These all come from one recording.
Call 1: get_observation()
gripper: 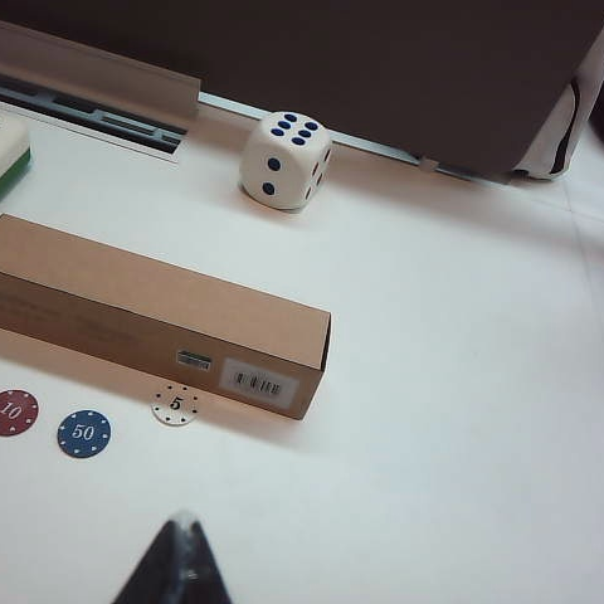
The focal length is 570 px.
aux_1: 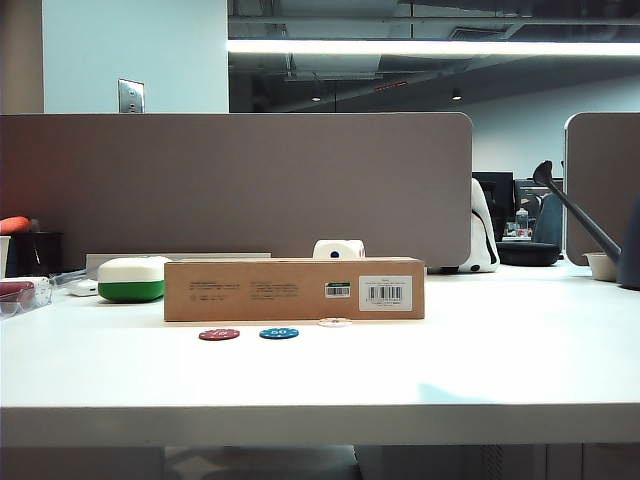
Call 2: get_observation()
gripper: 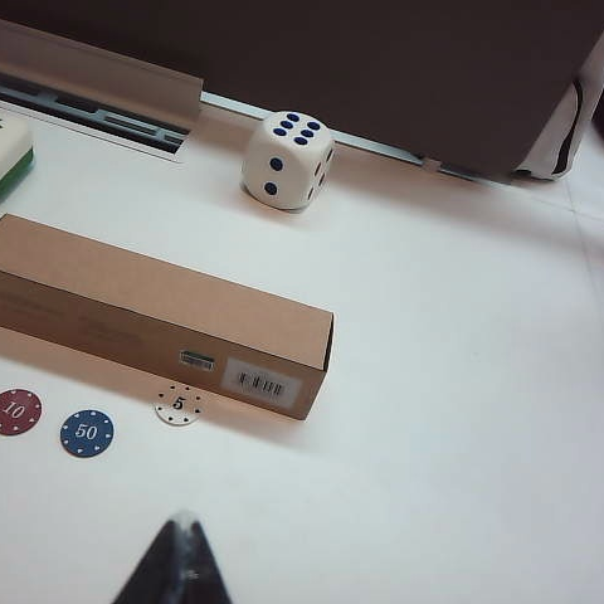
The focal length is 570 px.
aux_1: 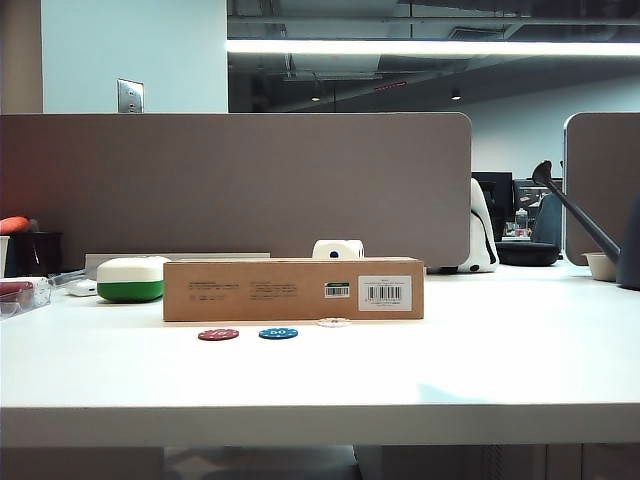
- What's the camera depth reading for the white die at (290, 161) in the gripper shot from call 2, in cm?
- About 61.8 centimeters.
